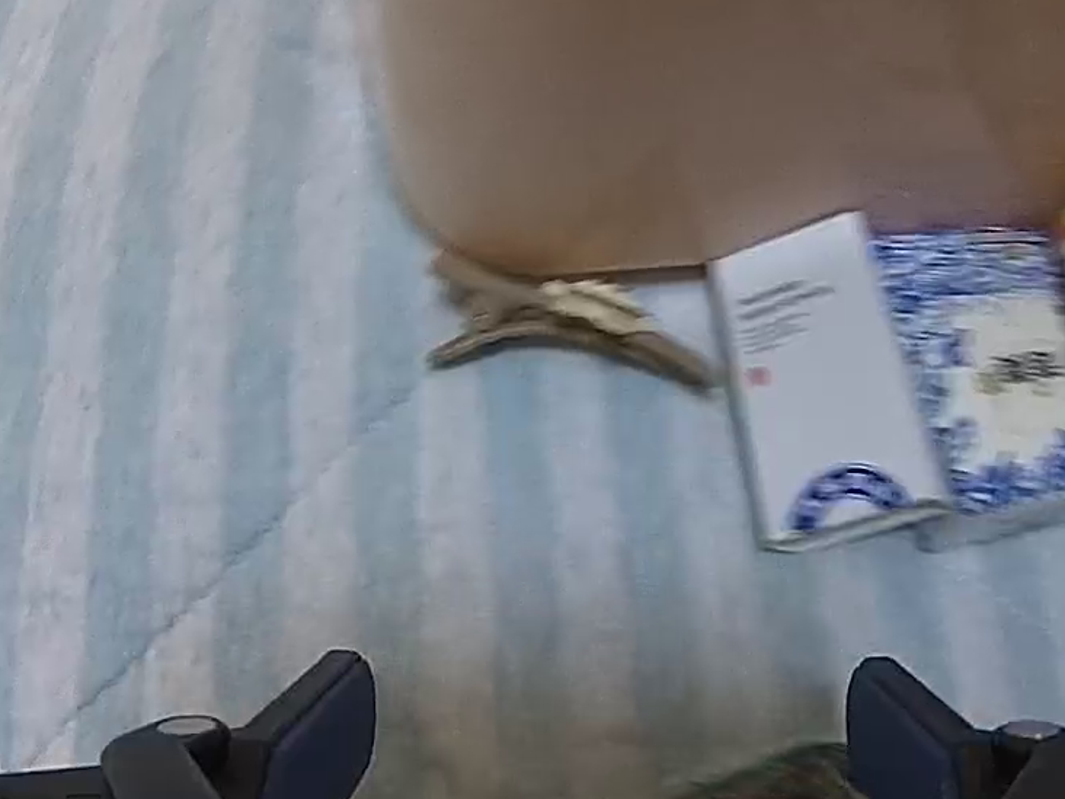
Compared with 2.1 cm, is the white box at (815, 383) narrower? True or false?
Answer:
False
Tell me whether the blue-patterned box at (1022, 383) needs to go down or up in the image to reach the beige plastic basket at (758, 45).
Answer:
Up
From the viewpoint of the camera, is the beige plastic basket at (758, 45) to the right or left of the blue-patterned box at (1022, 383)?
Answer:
Left
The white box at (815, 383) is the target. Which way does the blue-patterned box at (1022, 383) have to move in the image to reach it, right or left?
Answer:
Left
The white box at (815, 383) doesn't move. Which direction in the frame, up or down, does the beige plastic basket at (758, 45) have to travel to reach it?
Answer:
Down
